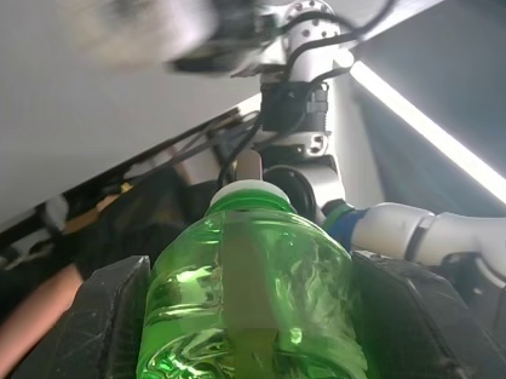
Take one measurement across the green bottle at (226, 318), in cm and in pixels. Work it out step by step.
True size ≈ 3.9 cm
Edge pixels: (143, 331), (356, 300)
Size in pixels = sqrt((356 - 143)^2 + (331 - 300)^2) = 215 px
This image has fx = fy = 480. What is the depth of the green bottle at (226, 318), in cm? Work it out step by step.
Distance from the camera = focal length * true size / size in pixels = 480 * 3.9 / 215 = 8.7 cm
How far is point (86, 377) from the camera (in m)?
0.06
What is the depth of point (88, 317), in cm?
7.4
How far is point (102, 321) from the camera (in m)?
0.07
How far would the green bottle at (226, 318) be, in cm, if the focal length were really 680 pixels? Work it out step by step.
Distance from the camera = focal length * true size / size in pixels = 680 * 3.9 / 215 = 12.3 cm
